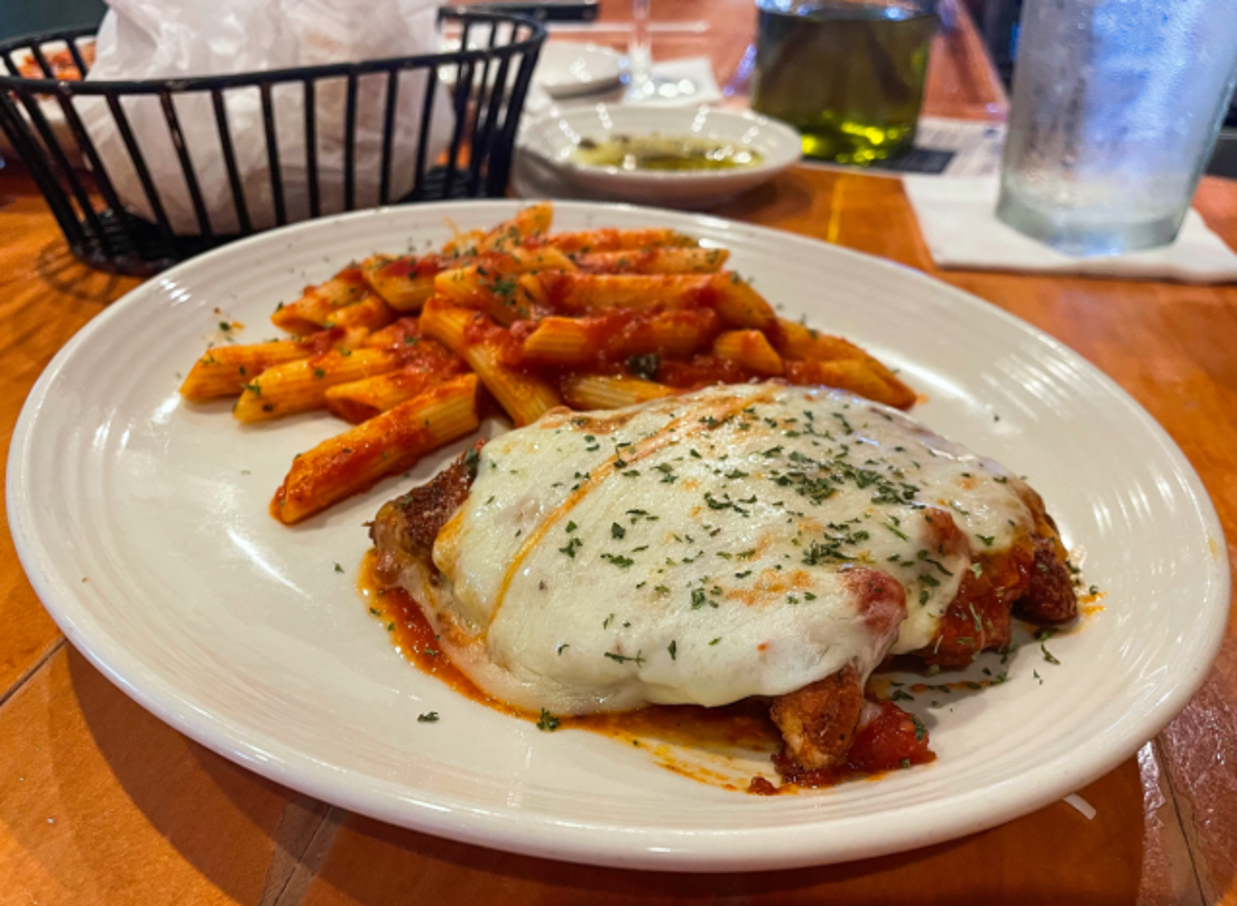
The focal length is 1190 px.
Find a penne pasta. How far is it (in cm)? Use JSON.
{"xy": [512, 341], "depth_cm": 34.5}
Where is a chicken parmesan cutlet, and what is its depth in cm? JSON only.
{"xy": [726, 564], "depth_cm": 26.0}
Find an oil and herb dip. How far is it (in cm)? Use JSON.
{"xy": [664, 153], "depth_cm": 52.6}
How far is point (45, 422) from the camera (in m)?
0.30
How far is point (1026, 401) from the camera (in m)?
0.34
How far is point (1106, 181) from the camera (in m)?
0.46
